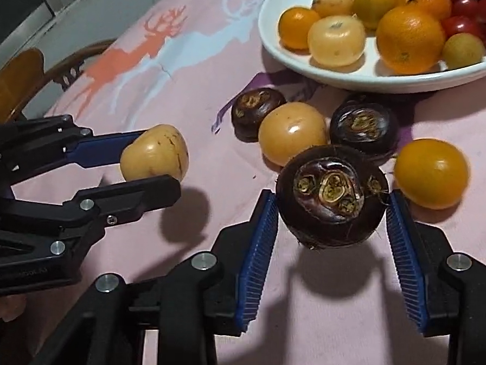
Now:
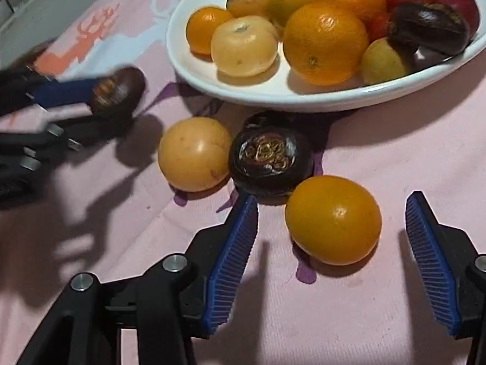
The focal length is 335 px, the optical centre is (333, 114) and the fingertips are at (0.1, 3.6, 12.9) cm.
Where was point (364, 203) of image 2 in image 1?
[458, 158]
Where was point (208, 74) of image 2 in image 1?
[302, 63]
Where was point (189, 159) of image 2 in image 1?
[289, 134]
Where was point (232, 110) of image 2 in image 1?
[330, 92]
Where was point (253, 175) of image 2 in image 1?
[350, 140]
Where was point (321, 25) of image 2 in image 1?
[411, 25]
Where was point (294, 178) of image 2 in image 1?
[384, 146]
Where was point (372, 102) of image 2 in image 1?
[449, 85]
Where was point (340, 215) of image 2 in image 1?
[441, 166]
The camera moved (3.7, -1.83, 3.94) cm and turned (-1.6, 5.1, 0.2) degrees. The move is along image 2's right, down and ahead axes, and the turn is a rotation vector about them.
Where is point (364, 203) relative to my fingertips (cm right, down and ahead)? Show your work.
In image 1: (458, 158)
Lens distortion: too large to triangulate
Estimated depth ≈ 12.5 cm
Right of the camera = (x - centre x) × depth / focal length = (364 - 333) × 12.5 / 335 = 1.2 cm
Down from the camera = (y - centre y) × depth / focal length = (203 - 114) × 12.5 / 335 = 3.3 cm
From the fingertips = (right, down, depth) - fingertips = (1.2, 3.3, 12.5) - (0.1, 3.6, 12.9) = (1.1, -0.3, -0.4) cm
Would closing now pinch that exact spot? yes
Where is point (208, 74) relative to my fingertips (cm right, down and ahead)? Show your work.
In image 1: (302, 63)
Lens distortion: too large to triangulate
Estimated depth ≈ 21.2 cm
Right of the camera ≈ -8.4 cm
Down from the camera ≈ -2.7 cm
From the fingertips = (right, down, depth) - fingertips = (-8.4, -2.7, 21.2) - (0.1, 3.6, 12.9) = (-8.5, -6.3, 8.3) cm
Would closing now pinch that exact spot? no
